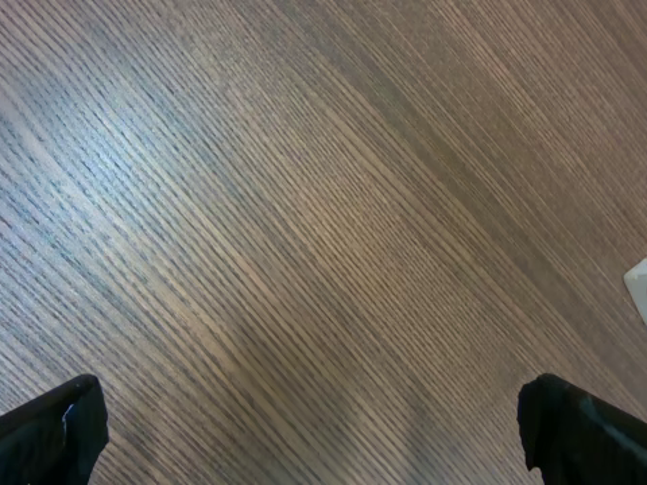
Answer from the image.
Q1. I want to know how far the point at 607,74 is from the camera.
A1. 9.5 inches

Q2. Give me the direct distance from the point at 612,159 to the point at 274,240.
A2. 7.5 inches

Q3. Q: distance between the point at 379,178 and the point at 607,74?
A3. 6.2 inches

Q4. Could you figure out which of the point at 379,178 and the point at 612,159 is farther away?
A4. the point at 612,159

